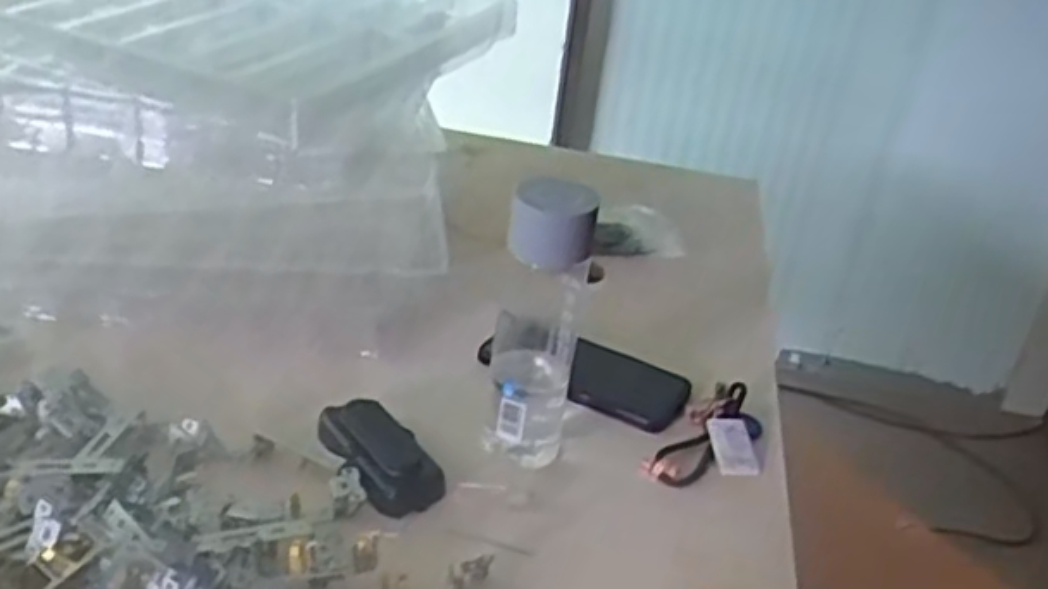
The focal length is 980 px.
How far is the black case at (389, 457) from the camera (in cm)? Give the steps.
Opposite edges: (335, 405), (421, 511)
True size ≈ 9.3 cm
Size in the image = √((421 − 335)² + (511 − 405)²) = 136 px
Distance from the camera = focal length × true size / size in the image = 980 × 9.3 / 136 = 67.0 cm
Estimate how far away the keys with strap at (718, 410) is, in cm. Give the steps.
Opposite edges: (746, 385), (657, 480)
True size ≈ 9.8 cm
Size in the image = √((746 − 657)² + (480 − 385)²) = 130 px
Distance from the camera = focal length × true size / size in the image = 980 × 9.8 / 130 = 73.9 cm
